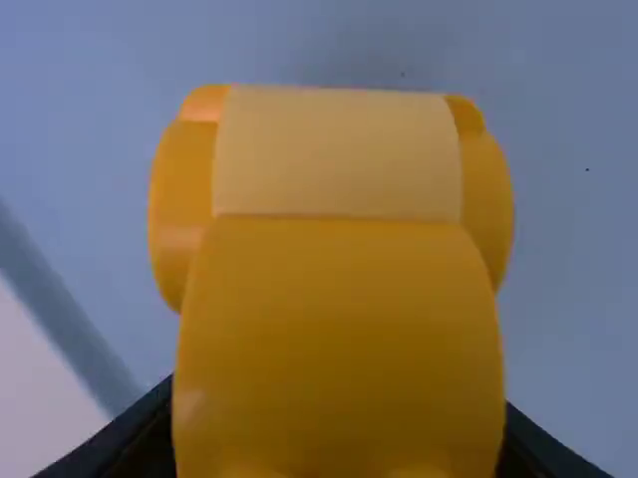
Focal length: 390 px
camera depth of the taxi at pixel 339,349 - 0.055m.
nearest pick (the surface at 387,134, the surface at 23,274) - The surface at 387,134.
the surface at 83,68 distance from lens - 0.122m.
depth to the surface at 91,417 - 0.157m.
the surface at 134,243 depth - 0.135m.
